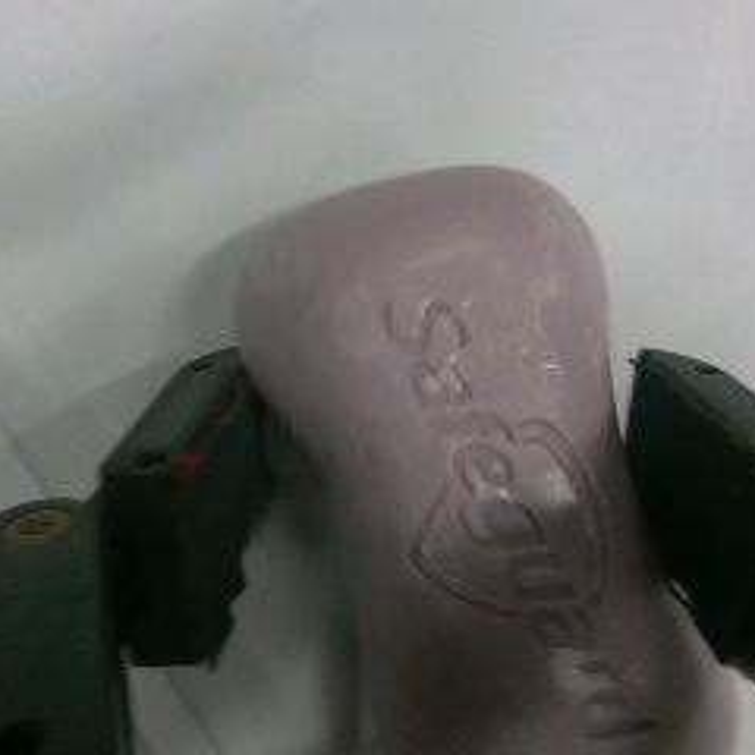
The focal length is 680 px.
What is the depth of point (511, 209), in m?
0.083
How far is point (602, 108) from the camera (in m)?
0.119
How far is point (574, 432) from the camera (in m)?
0.077
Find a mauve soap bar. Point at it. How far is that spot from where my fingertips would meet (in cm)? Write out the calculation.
Where the fingertips would meet: pixel (445, 416), depth: about 11.2 cm
Mauve soap bar: pixel (423, 303), depth: about 7.8 cm
Ahead = object depth - fingertip depth = 7.8 - 11.2 = -3.4 cm
Right of the fingertips: about -0.6 cm
Down from the fingertips: about -1.5 cm
Distance = sqrt(ahead^2 + right^2 + down^2) = sqrt((-3.4)^2 + (-0.6)^2 + (-1.5)^2) = 3.8 cm
